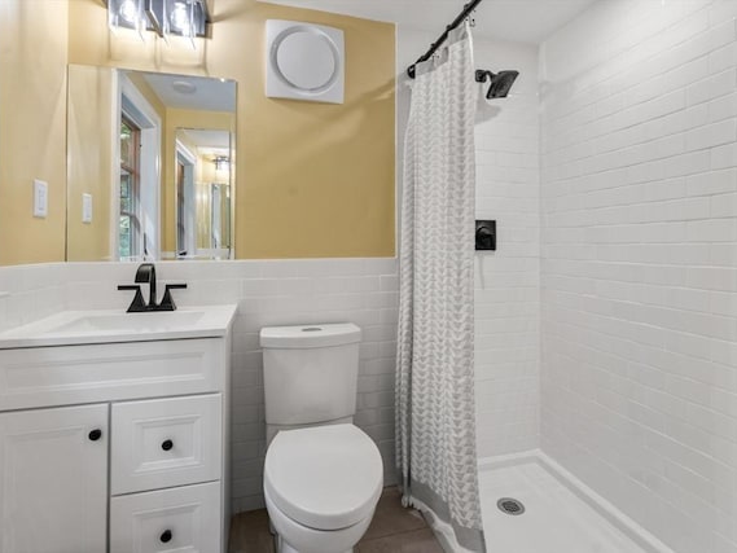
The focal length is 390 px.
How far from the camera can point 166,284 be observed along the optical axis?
1697 millimetres

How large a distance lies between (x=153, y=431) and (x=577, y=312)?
6.05 feet

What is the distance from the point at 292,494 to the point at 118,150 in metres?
1.53

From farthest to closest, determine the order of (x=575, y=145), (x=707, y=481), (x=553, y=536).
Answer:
(x=575, y=145) > (x=553, y=536) > (x=707, y=481)

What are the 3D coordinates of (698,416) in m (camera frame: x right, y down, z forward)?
(1.16, 0.49, 1.38)

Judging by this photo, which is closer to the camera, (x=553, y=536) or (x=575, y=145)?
(x=553, y=536)

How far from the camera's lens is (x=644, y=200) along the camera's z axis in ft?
5.14

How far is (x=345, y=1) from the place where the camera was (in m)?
1.78

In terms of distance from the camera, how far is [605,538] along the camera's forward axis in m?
1.61

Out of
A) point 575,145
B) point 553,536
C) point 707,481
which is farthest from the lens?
point 575,145

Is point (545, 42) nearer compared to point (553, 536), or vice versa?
point (553, 536)

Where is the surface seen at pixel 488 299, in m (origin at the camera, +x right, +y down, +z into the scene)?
(0.64, 0.12, 2.10)

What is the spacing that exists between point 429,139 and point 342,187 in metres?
0.47

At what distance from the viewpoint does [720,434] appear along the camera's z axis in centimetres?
131

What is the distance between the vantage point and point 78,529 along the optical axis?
1.15 metres

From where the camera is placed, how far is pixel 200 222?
1749 millimetres

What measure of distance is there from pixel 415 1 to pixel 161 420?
6.38 feet

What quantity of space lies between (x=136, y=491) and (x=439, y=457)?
108cm

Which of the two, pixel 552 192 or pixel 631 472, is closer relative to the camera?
pixel 631 472

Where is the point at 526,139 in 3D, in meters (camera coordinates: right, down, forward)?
(0.86, -0.74, 2.12)

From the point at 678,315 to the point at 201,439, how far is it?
1723mm

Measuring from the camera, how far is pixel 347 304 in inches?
75.3

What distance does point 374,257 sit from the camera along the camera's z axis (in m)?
1.95
